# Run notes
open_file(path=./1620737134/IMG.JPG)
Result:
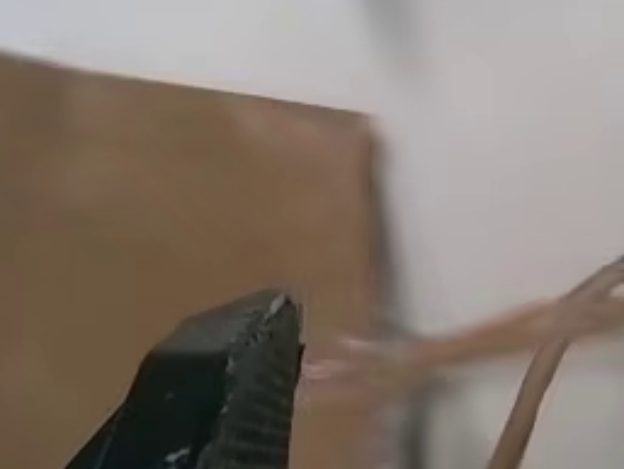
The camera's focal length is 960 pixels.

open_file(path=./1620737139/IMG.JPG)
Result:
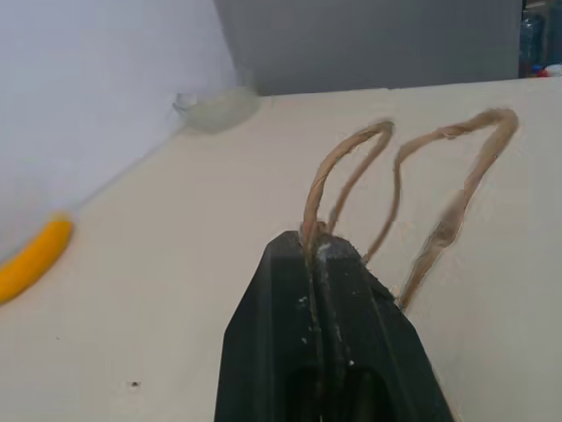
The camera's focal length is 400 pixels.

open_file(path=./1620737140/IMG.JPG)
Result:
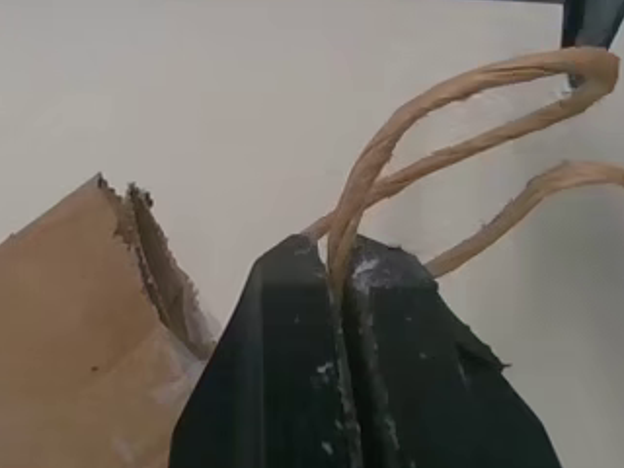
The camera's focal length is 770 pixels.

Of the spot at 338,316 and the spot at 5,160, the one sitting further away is the spot at 5,160.
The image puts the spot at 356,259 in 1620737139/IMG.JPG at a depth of 7.8 centimetres.
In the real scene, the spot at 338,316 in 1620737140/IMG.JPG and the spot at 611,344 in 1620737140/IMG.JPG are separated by 24.1 centimetres, point to point.
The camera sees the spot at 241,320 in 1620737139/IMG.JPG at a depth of 6.8 centimetres.
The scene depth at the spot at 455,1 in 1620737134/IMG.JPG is 20.1 centimetres.
